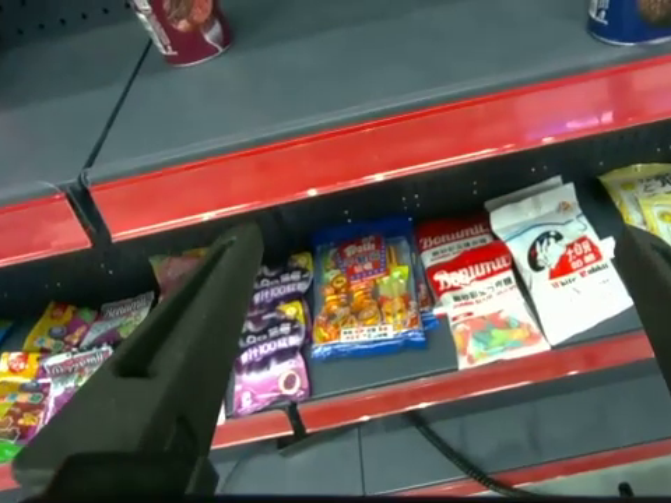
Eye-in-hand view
[request] Pushing it toward the image centre, which direction does the red snack bag at (496,333) go: left or right?
[reply] Left.
[request] Which half, bottom or top, does the red snack bag at (496,333) occupy after the frame is given a three-quarter turn anticlockwise?
[reply] Bottom.
